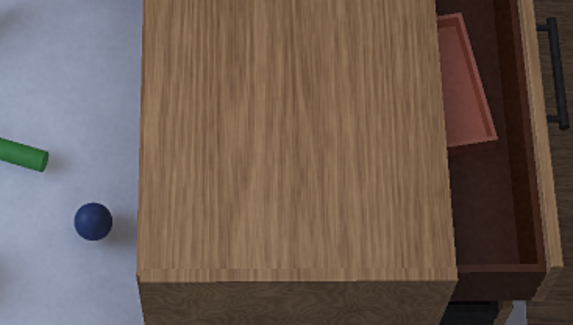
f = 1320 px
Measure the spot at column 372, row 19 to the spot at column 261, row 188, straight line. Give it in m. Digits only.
0.22
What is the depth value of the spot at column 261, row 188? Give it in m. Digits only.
1.26
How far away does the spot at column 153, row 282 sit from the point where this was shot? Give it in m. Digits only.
1.21
